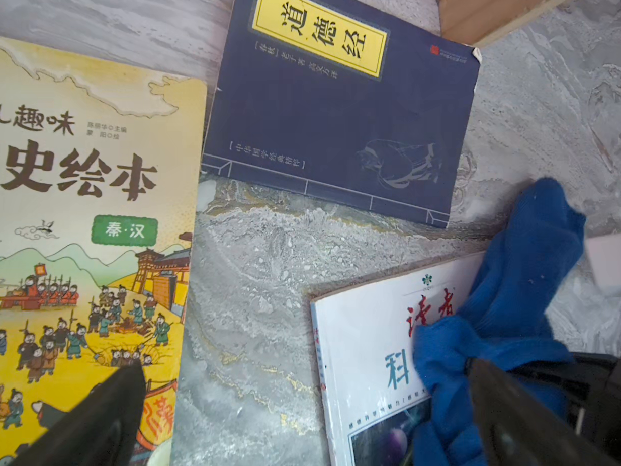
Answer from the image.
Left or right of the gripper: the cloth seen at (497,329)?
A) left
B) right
B
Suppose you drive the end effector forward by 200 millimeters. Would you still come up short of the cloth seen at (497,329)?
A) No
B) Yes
A
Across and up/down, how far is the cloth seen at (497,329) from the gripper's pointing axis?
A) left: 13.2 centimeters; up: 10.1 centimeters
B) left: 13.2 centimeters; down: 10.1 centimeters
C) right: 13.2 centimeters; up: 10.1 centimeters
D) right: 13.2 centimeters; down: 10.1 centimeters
D
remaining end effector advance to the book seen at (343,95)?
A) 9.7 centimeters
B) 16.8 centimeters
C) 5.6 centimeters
B
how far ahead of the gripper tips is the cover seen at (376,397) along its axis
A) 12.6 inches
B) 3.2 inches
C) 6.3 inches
B
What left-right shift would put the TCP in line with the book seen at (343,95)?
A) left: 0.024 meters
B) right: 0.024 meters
B
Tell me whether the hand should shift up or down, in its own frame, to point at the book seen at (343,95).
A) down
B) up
B
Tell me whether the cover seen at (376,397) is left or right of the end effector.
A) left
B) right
B
